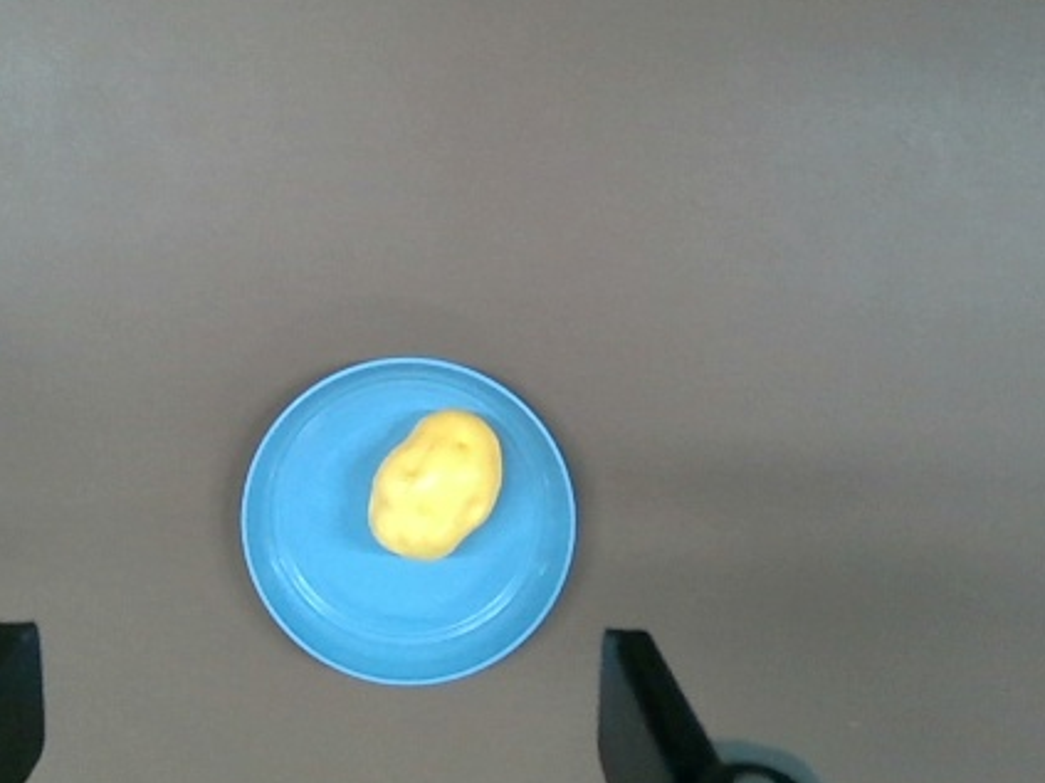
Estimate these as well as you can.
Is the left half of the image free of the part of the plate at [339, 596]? No.
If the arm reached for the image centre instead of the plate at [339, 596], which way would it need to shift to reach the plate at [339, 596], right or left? Left.
